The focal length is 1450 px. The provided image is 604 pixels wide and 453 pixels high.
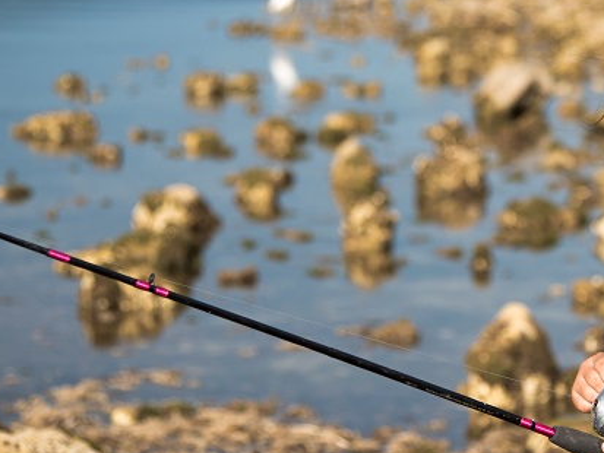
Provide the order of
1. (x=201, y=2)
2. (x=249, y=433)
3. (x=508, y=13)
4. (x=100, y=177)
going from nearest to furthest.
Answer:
(x=249, y=433) < (x=100, y=177) < (x=508, y=13) < (x=201, y=2)

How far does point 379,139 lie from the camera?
720 inches

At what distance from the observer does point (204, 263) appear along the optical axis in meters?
11.4

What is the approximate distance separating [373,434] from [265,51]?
2690 cm

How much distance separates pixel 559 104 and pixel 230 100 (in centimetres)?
533

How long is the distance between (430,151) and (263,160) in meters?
2.05

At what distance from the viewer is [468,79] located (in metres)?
26.8

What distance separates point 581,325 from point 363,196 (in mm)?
4556

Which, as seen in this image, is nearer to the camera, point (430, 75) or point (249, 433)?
point (249, 433)

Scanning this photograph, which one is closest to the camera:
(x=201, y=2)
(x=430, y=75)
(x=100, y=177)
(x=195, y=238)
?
(x=195, y=238)

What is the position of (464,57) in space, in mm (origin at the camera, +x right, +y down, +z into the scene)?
(3161, -3293, 28002)

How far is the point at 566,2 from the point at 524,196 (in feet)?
113

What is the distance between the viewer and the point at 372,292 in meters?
10.5

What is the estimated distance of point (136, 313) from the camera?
32.6 ft

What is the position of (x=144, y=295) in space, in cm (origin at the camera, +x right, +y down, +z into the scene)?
(-109, 48, 1007)

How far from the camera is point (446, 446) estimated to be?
7.39m

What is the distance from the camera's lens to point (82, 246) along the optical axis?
1208cm

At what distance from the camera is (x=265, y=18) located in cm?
4841

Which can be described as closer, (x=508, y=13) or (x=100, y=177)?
(x=100, y=177)

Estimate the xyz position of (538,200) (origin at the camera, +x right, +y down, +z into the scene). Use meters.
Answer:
(2.13, -0.23, 12.89)

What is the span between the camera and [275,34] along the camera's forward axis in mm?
39498

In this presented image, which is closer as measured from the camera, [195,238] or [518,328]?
[518,328]

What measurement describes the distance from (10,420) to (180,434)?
94 cm
